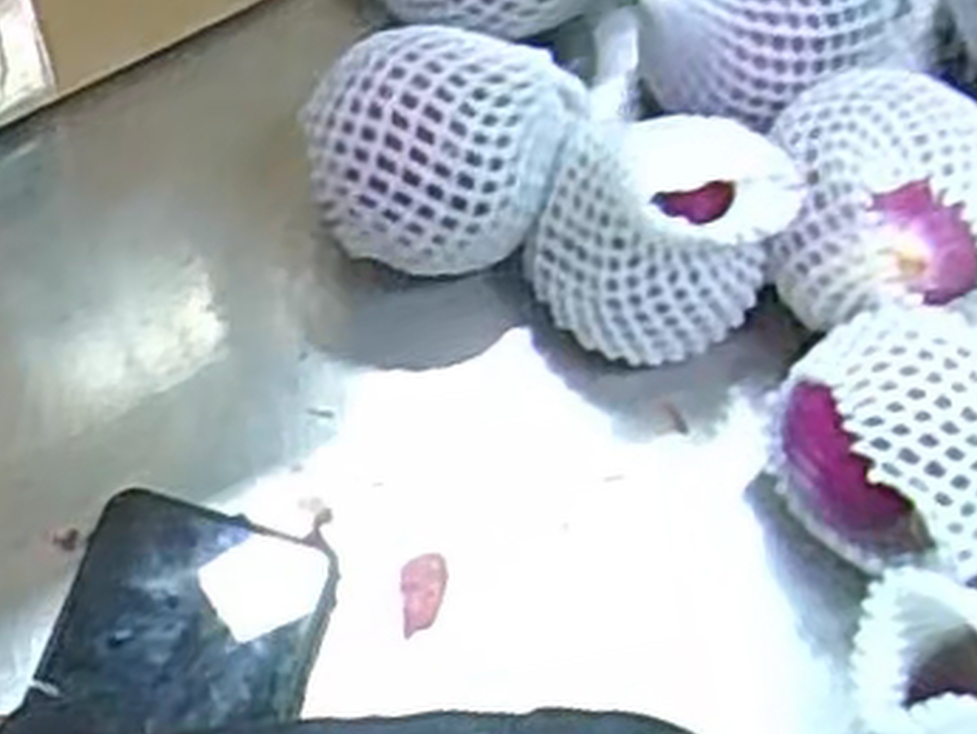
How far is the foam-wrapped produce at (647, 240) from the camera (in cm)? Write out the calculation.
Edge pixels: (534, 224), (794, 223)
Actual span ≈ 8.4 cm
Apparent span = √((794 − 534)² + (224 − 223)²) = 260 px
Focal length ≈ 1610 px
Distance from the camera = focal length × actual span ÷ apparent span = 1610 × 8.4 ÷ 260 = 52.0 cm
